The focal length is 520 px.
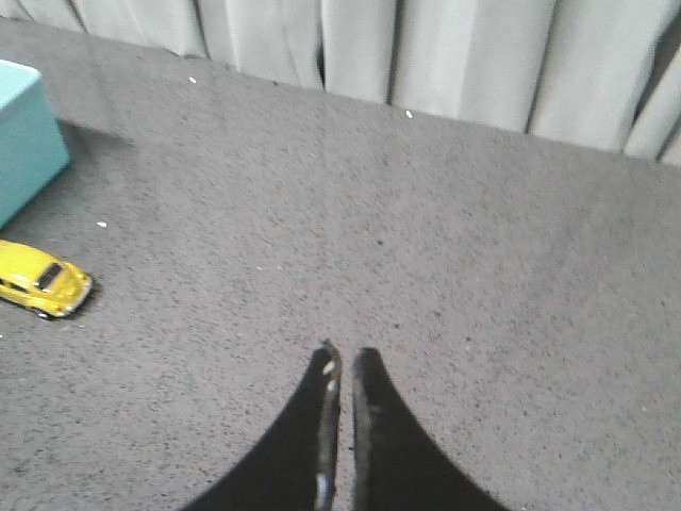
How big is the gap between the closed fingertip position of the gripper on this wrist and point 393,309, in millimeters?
337

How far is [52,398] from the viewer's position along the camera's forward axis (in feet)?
1.296

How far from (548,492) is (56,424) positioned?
35.2cm

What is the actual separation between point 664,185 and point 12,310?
0.636 metres

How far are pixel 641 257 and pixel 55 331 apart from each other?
20.52 inches

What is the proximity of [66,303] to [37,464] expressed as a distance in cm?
12.4

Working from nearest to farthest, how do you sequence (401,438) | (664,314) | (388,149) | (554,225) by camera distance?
1. (401,438)
2. (664,314)
3. (554,225)
4. (388,149)

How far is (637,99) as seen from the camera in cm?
53.4

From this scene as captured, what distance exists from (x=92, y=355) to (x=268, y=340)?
0.140 meters

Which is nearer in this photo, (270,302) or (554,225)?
(270,302)

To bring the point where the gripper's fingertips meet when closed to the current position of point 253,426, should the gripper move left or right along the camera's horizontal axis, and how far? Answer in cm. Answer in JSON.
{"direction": "left", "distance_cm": 6.7}

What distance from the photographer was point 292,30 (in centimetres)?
57.6

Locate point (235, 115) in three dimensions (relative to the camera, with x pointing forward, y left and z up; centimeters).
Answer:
(61.2, 12.8, 15.1)

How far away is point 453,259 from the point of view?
0.486 metres

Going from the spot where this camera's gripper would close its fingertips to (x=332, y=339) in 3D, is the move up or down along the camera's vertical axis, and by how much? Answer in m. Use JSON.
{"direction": "down", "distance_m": 0.047}

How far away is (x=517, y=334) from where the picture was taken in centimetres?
43.7

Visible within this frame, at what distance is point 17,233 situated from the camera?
495mm

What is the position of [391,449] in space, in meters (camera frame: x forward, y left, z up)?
(0.075, -0.007, -0.029)

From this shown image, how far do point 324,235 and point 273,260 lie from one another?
0.055m

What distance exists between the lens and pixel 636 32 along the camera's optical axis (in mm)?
486

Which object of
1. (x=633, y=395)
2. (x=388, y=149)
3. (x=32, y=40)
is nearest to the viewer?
(x=633, y=395)

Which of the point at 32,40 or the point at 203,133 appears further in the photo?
the point at 32,40

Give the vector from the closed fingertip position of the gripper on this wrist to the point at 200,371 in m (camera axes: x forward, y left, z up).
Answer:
(0.294, 0.114, -0.068)

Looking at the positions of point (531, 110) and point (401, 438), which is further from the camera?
point (531, 110)

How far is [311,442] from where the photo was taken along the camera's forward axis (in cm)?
7.6

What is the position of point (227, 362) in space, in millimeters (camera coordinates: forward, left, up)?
(416, 94, -94)

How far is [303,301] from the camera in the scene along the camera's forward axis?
0.454m
